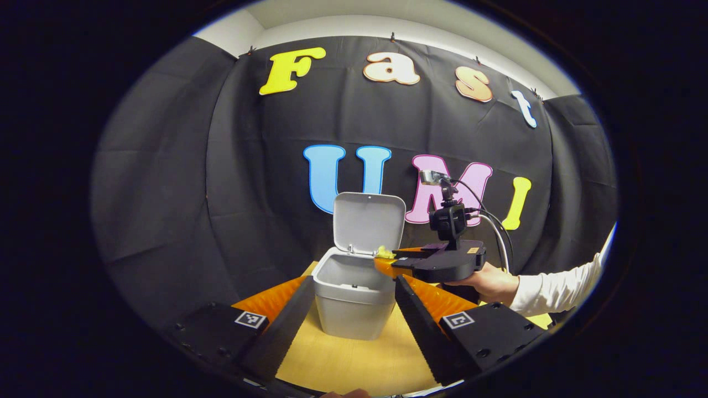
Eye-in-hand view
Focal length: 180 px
the spot at pixel <334, 91> camera depth	588 mm
the grey desktop bin at <354, 298> camera depth	337 mm
the spot at pixel <404, 90> camera depth	557 mm
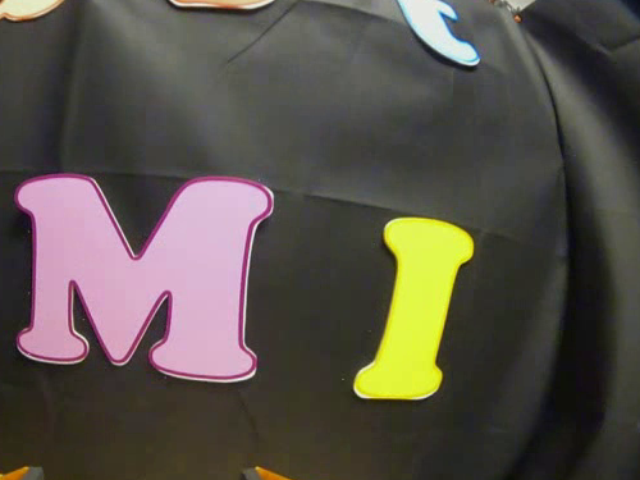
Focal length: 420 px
the black cloth wall at <330, 159> camera depth	577 mm
the spot at pixel <368, 375> camera depth	580 mm
the spot at pixel <113, 33> camera depth	513 mm
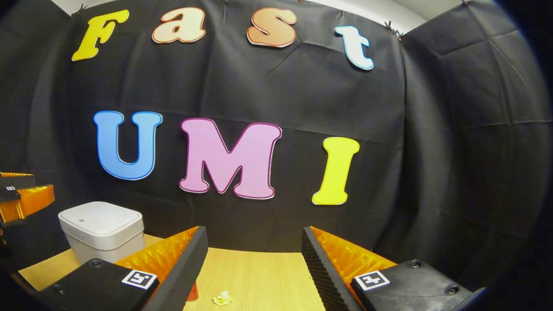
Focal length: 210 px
the spot at pixel <415, 205> camera depth	709 mm
the crumpled paper at <222, 298> camera depth	446 mm
the spot at pixel <185, 115> camera depth	647 mm
